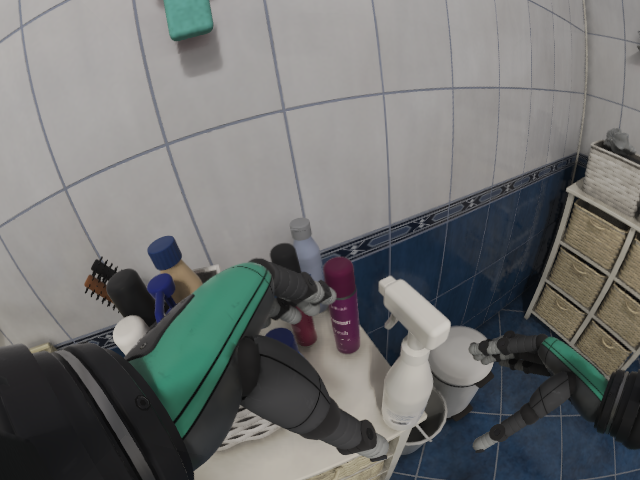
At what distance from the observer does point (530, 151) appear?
2.564ft

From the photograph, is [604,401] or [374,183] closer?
[604,401]

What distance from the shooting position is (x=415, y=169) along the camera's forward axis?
615 mm

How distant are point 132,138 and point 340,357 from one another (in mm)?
499

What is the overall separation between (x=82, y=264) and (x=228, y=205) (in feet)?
1.021

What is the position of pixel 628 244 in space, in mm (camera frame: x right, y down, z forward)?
(1100, 16, 604)

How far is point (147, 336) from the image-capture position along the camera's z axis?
0.271ft

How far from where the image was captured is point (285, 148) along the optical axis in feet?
1.573

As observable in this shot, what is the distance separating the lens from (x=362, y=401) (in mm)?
394

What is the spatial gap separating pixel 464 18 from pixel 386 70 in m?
0.278

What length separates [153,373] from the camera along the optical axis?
65mm

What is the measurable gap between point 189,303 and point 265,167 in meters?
0.412

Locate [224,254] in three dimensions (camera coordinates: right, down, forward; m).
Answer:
(-0.182, 0.028, 0.528)

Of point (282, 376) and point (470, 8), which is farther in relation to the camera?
point (470, 8)

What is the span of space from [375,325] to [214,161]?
0.650m

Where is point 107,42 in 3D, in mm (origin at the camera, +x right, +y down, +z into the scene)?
(-316, -293, 274)

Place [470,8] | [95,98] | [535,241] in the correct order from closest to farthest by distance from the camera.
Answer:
[95,98], [470,8], [535,241]

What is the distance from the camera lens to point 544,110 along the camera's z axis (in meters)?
0.724

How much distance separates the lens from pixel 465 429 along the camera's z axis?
0.851 meters

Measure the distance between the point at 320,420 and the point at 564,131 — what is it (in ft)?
4.486

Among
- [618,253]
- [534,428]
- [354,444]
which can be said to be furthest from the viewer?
[534,428]

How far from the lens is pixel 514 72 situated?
596mm

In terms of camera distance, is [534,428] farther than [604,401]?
Yes
